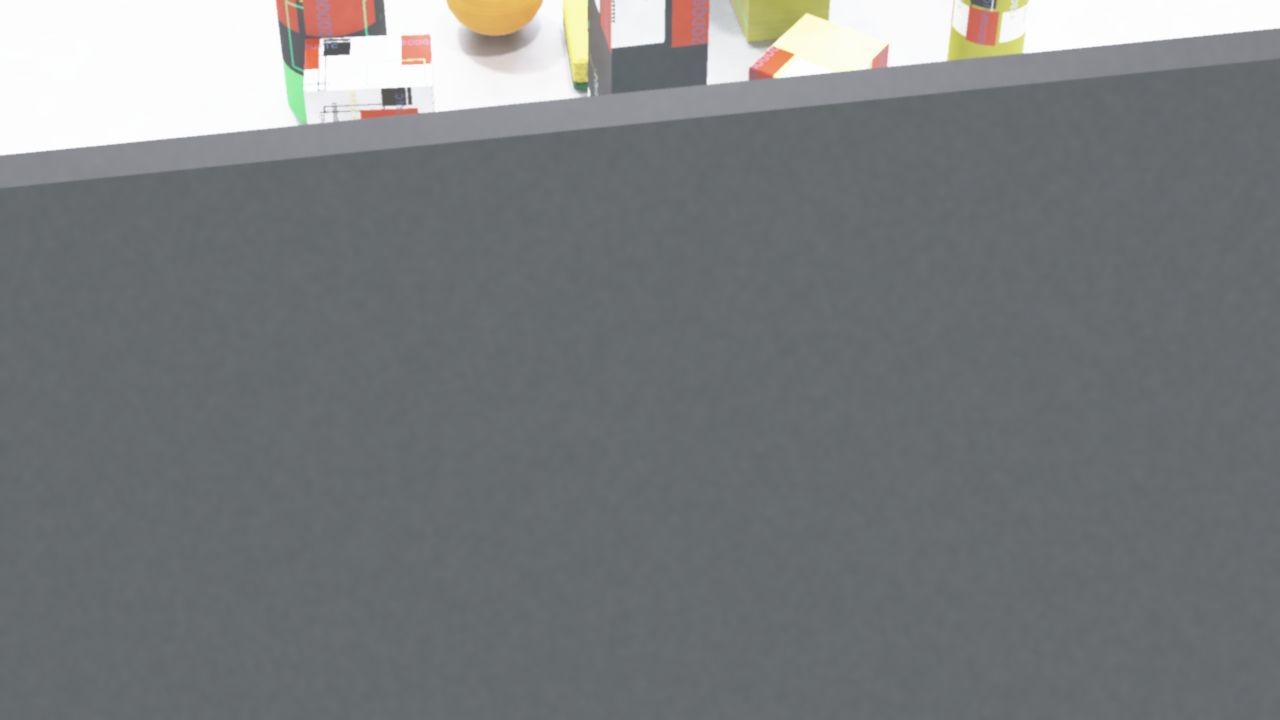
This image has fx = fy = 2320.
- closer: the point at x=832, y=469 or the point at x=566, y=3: point at x=832, y=469
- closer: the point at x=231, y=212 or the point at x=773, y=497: point at x=231, y=212
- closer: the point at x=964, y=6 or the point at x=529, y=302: point at x=529, y=302
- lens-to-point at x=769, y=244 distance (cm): 91.2
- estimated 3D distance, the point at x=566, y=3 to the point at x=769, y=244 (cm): 85.9
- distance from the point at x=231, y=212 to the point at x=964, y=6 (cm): 85.9
